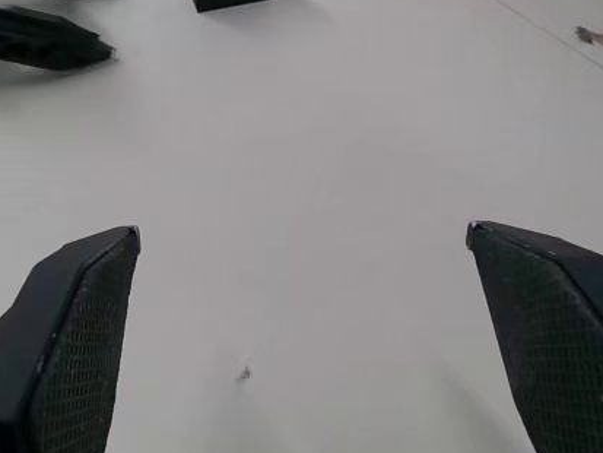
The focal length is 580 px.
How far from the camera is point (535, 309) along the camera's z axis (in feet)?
0.277

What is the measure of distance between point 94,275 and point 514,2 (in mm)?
312

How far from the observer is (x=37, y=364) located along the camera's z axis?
0.060 m

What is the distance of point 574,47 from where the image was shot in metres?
0.294

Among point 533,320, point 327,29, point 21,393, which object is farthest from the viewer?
point 327,29

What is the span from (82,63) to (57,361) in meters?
0.237

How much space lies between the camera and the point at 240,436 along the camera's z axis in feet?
0.550

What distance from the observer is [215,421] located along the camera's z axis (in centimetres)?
16.9

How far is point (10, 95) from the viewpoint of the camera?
0.850 ft

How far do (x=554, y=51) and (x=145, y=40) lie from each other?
0.207 meters

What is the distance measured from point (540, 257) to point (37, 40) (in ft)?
0.798

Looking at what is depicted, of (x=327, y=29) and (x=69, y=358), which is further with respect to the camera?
(x=327, y=29)

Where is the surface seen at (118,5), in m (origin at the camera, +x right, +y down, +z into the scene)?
(-0.101, -0.123, 0.305)

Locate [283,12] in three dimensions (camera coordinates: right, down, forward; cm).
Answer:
(-0.9, -11.6, 30.5)

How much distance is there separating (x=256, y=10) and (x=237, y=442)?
0.743 feet

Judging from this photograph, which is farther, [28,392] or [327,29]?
[327,29]

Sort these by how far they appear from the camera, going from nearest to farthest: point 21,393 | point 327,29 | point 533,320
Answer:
point 21,393
point 533,320
point 327,29

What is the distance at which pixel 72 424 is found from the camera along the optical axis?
0.220 feet

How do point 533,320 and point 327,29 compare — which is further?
point 327,29

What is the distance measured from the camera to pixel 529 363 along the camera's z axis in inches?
3.39

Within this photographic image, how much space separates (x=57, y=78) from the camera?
26.7 cm

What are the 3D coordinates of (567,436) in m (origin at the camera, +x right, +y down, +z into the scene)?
(0.033, 0.026, 0.077)
